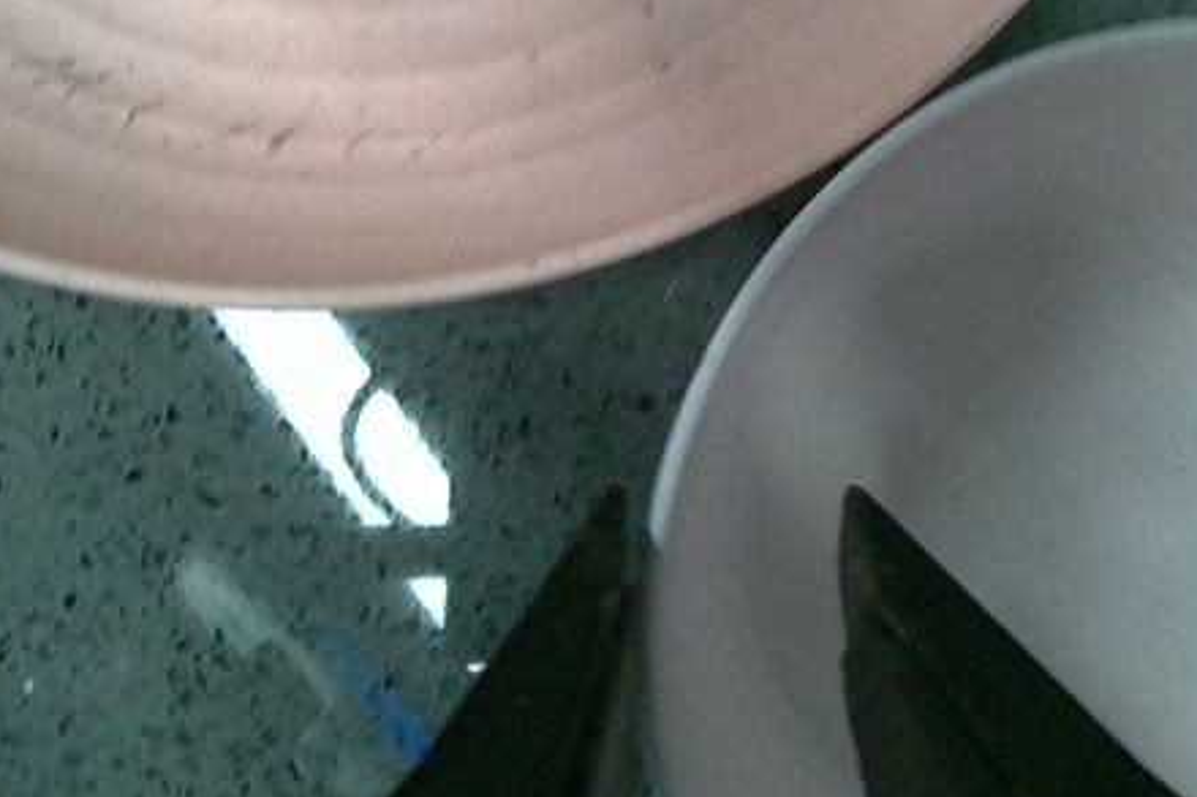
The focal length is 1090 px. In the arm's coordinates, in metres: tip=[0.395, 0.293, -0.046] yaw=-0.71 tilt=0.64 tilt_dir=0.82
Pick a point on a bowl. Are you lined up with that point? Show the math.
Bowl: at (1138, 319)
Going straight down, the gripper lands at: (707, 514)
Gap right in the image: about 0.064 m
Gap up in the image: about 0.022 m
Image right, in the arm's axes = (cos(yaw), sin(yaw)) = (cos(-0.71), sin(-0.71)) = (0.758, -0.652)
Image up, in the arm's axes = (-sin(yaw), cos(yaw)) = (0.652, 0.758)
Move = gap right * image right + gap up * image up = 0.064 * (0.758, -0.652) + 0.022 * (0.652, 0.758) = (0.063, -0.025) m
New position = tip + move = (0.395, 0.293) + (0.063, -0.025) = (0.458, 0.268) m
Length of the move = sqrt(0.063^2 + (-0.025)^2) = 0.068 m
Lined up (within 0.02 m)? 0.068 >= 0.02, so no
